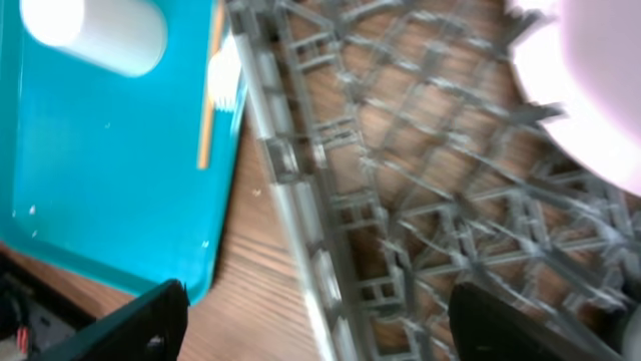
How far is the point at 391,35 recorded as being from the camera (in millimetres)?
273

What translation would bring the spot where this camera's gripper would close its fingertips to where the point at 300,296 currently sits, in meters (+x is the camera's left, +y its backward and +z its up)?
(0.016, -0.224, -0.080)

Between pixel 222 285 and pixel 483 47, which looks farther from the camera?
pixel 222 285

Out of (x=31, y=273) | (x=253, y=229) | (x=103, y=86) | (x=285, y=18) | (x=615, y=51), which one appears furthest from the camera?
(x=31, y=273)

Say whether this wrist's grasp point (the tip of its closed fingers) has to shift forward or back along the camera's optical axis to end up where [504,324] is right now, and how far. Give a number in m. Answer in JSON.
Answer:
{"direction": "back", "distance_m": 0.027}

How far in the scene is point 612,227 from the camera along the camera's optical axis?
241mm

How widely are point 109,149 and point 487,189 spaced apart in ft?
1.253

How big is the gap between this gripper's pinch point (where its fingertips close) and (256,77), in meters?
0.176

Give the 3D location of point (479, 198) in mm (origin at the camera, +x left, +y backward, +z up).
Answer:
(-132, -264, -15)

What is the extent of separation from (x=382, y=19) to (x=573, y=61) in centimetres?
14.5

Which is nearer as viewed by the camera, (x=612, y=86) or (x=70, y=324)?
(x=612, y=86)

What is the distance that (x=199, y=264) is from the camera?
339mm

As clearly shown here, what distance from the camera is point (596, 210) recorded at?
243mm

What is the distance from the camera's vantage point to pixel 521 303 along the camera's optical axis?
0.864 ft

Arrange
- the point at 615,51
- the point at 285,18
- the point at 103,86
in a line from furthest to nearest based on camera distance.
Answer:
the point at 103,86 → the point at 285,18 → the point at 615,51

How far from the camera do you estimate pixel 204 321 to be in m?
0.349

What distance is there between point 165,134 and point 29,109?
19.2 centimetres

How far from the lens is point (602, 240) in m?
0.244

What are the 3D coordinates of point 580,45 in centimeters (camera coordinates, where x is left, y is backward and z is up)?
(-18.8, -23.0, 9.5)

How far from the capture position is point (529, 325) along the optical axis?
0.066 meters

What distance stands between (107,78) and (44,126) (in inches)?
4.29

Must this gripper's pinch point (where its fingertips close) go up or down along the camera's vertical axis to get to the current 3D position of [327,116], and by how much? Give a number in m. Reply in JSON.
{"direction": "up", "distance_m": 0.091}

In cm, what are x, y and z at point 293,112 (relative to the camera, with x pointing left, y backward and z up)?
(2.2, -30.0, 6.1)

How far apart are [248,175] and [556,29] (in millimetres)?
275

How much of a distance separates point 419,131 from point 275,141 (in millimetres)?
123

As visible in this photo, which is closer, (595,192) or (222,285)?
(595,192)

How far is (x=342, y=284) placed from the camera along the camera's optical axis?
270 millimetres
